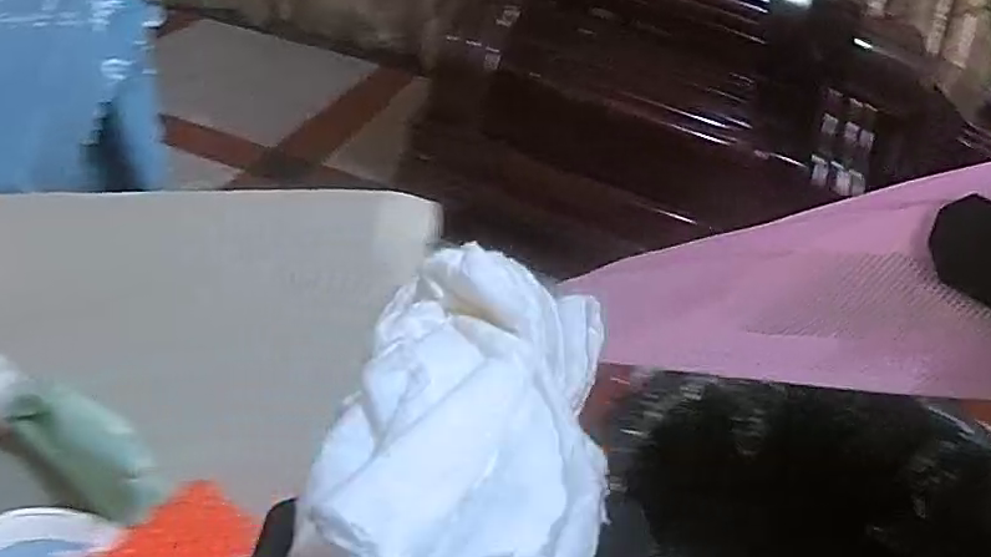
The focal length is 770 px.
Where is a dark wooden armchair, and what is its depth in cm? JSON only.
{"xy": [676, 13], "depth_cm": 161.7}
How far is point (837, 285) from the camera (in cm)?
14.8
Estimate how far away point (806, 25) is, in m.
1.473
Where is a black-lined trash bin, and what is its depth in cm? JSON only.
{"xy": [863, 536], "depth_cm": 43.6}
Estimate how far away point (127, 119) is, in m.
1.024
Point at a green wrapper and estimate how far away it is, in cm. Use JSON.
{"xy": [79, 430], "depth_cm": 28.9}
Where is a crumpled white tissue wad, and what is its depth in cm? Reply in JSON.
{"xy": [471, 449], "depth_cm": 8.7}
